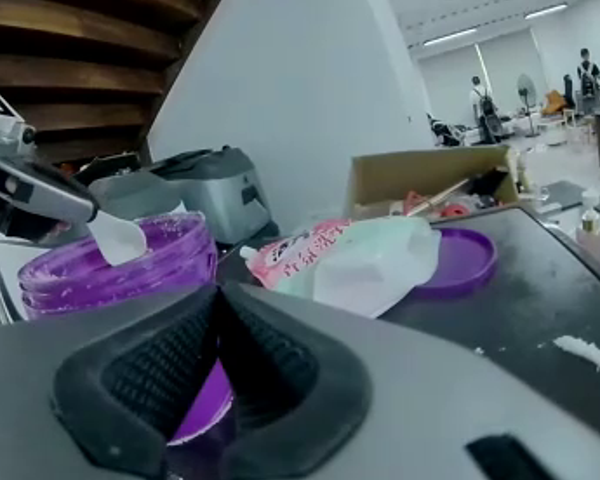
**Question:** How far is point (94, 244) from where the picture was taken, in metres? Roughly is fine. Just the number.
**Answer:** 0.23

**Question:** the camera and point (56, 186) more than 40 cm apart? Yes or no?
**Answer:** No

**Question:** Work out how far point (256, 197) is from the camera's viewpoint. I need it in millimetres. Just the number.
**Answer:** 1265

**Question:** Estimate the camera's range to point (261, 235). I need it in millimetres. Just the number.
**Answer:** 1262

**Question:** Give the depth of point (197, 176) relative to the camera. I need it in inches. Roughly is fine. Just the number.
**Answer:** 40

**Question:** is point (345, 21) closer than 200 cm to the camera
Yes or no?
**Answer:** Yes

